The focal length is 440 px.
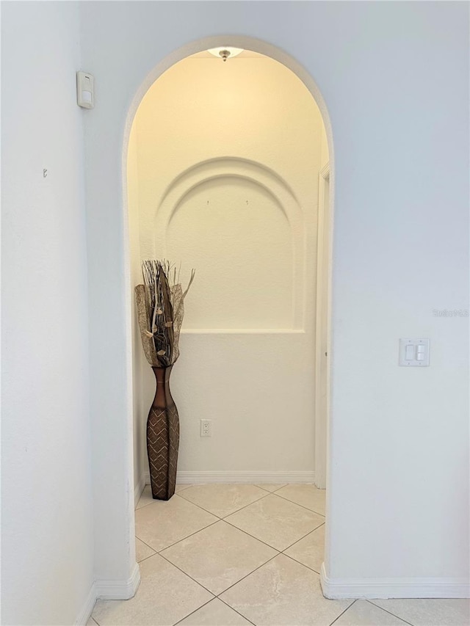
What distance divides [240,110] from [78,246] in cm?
160

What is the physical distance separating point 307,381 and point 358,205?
1440 millimetres

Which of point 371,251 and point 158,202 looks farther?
point 158,202

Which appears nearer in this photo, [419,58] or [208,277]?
[419,58]

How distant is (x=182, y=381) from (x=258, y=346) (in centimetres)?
55

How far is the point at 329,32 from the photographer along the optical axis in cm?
170

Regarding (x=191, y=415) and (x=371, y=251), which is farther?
(x=191, y=415)

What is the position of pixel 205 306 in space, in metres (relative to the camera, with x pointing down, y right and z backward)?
(-0.04, -0.20, -2.93)

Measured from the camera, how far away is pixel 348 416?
5.98 ft

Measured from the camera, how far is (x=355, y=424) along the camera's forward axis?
183 centimetres

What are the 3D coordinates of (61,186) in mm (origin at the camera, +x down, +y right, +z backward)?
(-435, -595, -1510)

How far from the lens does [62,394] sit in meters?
1.52

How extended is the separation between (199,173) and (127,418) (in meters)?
1.67

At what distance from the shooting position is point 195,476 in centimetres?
294

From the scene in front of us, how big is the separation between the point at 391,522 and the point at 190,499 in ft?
4.32

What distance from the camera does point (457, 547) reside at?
1854 mm

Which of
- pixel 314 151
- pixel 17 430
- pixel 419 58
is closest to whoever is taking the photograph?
pixel 17 430

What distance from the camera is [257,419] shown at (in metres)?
2.92

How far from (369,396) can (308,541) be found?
987 mm

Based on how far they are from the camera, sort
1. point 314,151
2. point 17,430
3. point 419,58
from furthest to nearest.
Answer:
point 314,151
point 419,58
point 17,430

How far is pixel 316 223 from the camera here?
2.80m

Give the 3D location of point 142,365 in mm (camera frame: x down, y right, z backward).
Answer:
(338, -602, -2855)

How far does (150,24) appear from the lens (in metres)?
1.68
